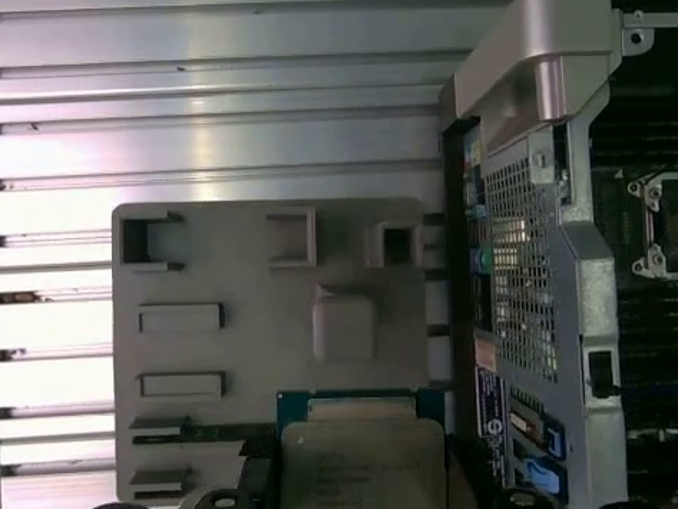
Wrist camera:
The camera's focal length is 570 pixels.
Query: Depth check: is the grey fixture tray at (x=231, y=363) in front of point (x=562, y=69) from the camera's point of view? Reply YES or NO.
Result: NO.
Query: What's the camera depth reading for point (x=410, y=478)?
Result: 14.4 cm.
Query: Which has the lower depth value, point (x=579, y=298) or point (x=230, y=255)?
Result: Point (x=579, y=298).
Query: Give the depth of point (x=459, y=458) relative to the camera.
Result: 13.5 cm.
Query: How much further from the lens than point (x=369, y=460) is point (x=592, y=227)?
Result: 11.2 cm.
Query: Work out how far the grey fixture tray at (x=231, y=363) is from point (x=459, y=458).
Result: 27.8 cm.
